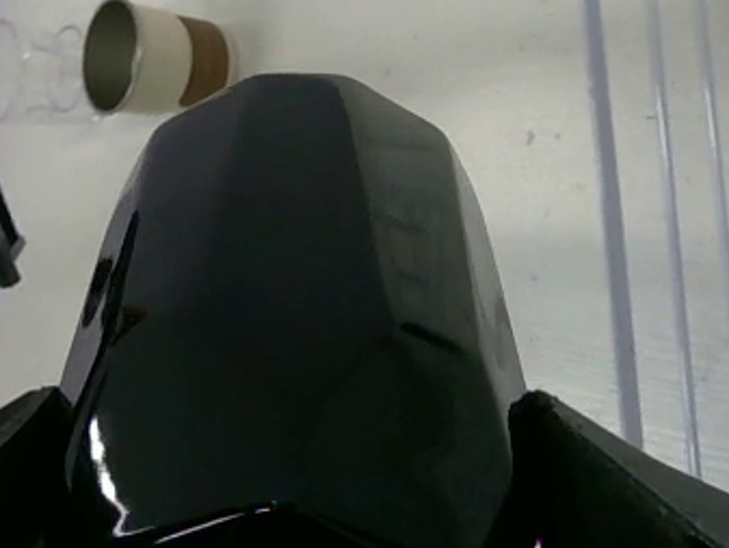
what is distance of the spot at pixel (572, 230) to the camera
A. 23.6 centimeters B. 40.5 centimeters
B
depth from camera for the spot at pixel (52, 22)
A. 126.6 centimeters B. 219.6 centimeters C. 72.9 centimeters D. 381.2 centimeters
C
Is the spot at pixel (706, 293) at a shallower depth than the spot at pixel (143, 484)?
A. Yes B. No
B
How far into the scene is the spot at pixel (334, 367), counting from the camera?
A. 3.2 centimeters B. 5.7 centimeters C. 10.3 centimeters
C
how far away is the spot at pixel (277, 386) from the camera in this shot
A. 36.2 centimeters B. 10.0 centimeters C. 19.0 centimeters D. 68.7 centimeters
B
Estimate the camera's range to the spot at pixel (472, 362).
A. 26.0 centimeters B. 7.2 centimeters C. 11.0 centimeters D. 16.9 centimeters
C
